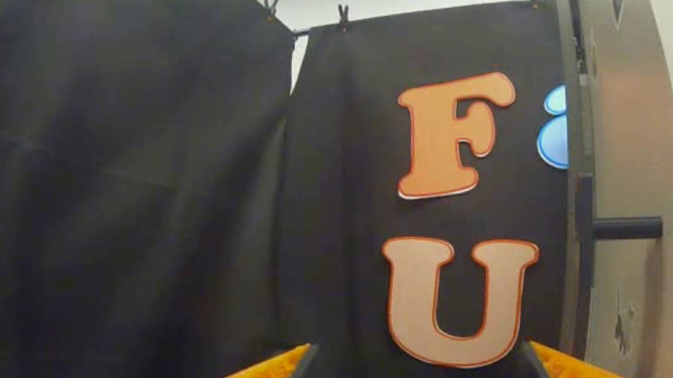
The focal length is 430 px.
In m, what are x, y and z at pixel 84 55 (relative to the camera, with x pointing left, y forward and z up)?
(0.404, 0.534, 0.211)

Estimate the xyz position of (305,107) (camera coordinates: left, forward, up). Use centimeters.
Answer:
(8.1, 103.1, 22.7)

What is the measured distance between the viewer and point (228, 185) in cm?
83.6

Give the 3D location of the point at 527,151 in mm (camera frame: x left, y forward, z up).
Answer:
(-364, 742, 79)

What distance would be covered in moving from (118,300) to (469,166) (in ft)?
2.271

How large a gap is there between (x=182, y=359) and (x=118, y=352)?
13.4 centimetres

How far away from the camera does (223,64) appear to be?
0.852m

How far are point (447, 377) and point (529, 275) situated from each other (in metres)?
0.282

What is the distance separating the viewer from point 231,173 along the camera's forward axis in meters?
0.847

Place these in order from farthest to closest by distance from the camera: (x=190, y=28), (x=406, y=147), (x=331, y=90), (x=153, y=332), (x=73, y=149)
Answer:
(x=331, y=90) → (x=406, y=147) → (x=190, y=28) → (x=153, y=332) → (x=73, y=149)

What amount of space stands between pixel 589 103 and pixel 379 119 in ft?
2.102

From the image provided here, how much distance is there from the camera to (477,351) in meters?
0.711

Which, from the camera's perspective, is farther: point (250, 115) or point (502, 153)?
point (250, 115)

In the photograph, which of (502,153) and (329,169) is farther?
(329,169)

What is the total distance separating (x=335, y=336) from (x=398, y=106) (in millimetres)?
591

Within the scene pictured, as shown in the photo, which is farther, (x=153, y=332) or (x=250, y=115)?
(x=250, y=115)

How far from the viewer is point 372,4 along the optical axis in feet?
4.021

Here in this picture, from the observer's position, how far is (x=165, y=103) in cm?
70.0

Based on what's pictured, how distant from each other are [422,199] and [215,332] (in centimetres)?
50.7

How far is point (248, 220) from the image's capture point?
876 millimetres

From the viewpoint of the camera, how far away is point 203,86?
31.18 inches

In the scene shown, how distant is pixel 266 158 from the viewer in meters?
0.969

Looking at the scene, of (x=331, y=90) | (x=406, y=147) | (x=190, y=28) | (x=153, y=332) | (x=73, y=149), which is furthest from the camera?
(x=331, y=90)
